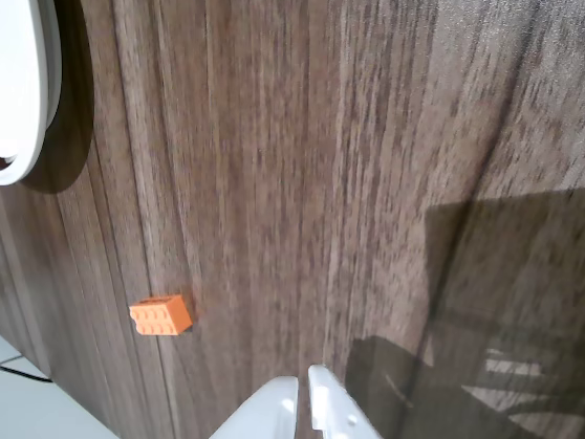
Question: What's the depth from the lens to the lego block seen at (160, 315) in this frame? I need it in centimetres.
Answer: 18 centimetres

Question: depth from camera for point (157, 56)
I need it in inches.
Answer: 6 inches

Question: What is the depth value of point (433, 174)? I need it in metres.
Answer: 0.10 metres

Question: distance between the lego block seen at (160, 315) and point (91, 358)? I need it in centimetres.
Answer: 15 centimetres

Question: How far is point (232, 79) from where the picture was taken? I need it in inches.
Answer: 5 inches

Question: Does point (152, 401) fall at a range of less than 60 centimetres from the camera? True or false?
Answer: true

